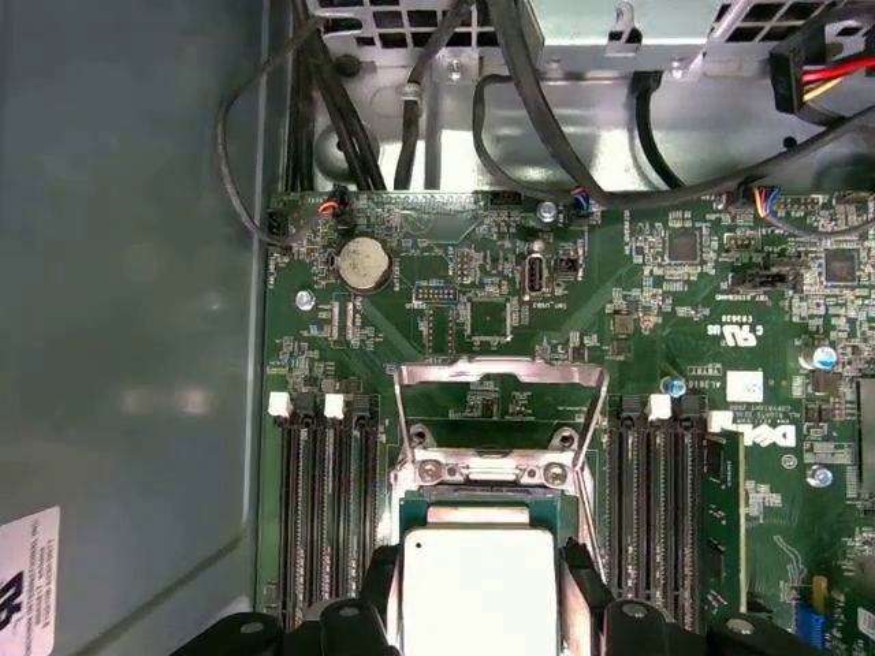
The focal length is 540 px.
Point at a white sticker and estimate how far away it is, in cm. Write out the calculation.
Location: (743, 383)
Edges: (726, 386), (762, 386)
Apparent span = 762 - 726 = 36 px
Actual span: about 1.3 cm
Depth = focal length * actual span / apparent span = 540 * 1.3 / 36 = 19.5 cm
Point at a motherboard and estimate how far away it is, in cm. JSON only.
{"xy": [728, 328], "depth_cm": 20.4}
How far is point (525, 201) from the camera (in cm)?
21.2
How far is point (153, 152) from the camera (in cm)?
14.2
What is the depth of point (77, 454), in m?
0.117
